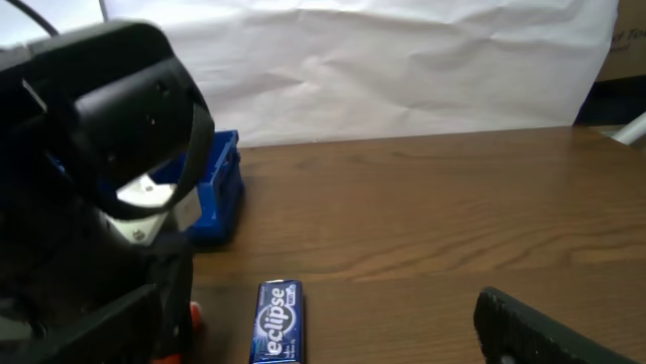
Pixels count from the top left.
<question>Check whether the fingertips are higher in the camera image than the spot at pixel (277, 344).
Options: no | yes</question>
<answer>yes</answer>
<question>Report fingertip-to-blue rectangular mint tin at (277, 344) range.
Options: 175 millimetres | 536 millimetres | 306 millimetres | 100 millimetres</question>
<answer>175 millimetres</answer>
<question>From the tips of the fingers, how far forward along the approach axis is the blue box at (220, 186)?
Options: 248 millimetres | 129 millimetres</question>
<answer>248 millimetres</answer>
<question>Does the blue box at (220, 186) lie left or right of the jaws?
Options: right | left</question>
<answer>left</answer>
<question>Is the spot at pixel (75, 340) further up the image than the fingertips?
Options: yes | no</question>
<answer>no</answer>
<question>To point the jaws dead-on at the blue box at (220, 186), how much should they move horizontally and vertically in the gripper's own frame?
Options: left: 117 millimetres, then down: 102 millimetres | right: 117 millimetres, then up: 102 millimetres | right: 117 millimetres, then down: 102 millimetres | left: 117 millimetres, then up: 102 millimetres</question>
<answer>left: 117 millimetres, then down: 102 millimetres</answer>
